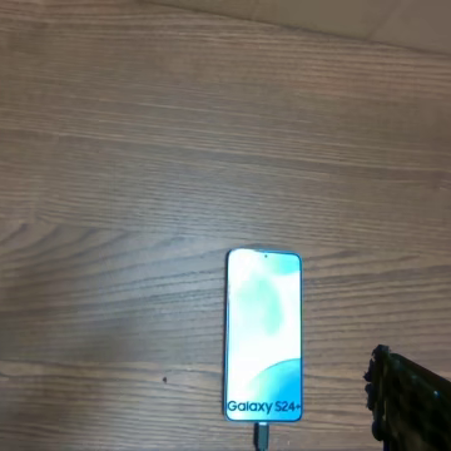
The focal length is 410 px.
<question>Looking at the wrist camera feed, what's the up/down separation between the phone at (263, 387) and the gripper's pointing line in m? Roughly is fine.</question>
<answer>down 0.23 metres</answer>
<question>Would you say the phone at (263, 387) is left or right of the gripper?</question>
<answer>right</answer>
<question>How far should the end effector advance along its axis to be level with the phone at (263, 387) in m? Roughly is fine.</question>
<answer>around 0.20 metres</answer>
